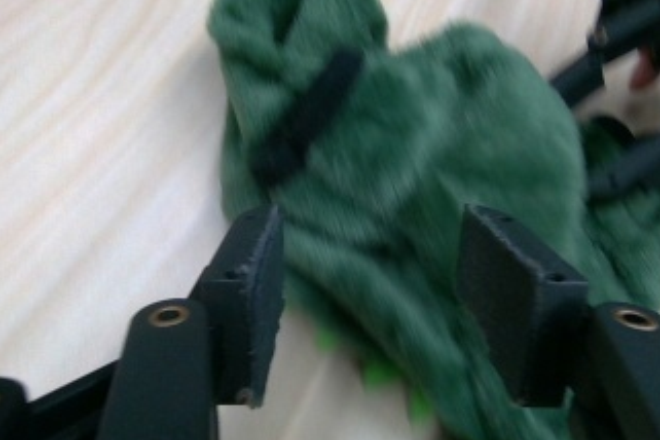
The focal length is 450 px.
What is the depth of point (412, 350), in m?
0.144
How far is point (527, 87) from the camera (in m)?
0.152
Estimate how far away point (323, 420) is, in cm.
15.3
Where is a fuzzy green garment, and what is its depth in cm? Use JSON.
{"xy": [455, 134], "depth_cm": 15.6}
